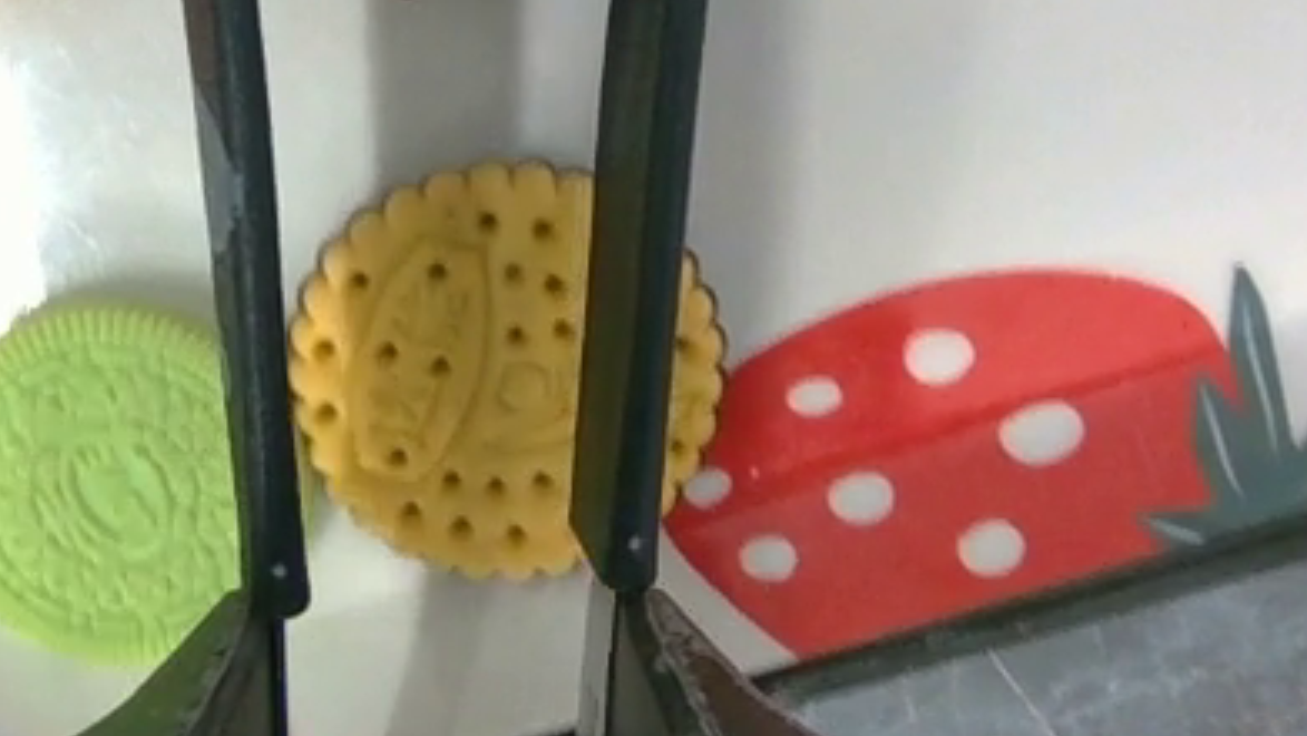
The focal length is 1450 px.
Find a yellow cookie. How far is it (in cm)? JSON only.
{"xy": [439, 302], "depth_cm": 15.9}
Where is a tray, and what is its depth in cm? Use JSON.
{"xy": [1295, 115], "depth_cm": 15.7}
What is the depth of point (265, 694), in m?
0.119
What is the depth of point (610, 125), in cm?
15.0
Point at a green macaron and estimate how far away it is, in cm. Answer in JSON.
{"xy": [75, 453], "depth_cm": 16.5}
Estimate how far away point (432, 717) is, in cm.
17.6
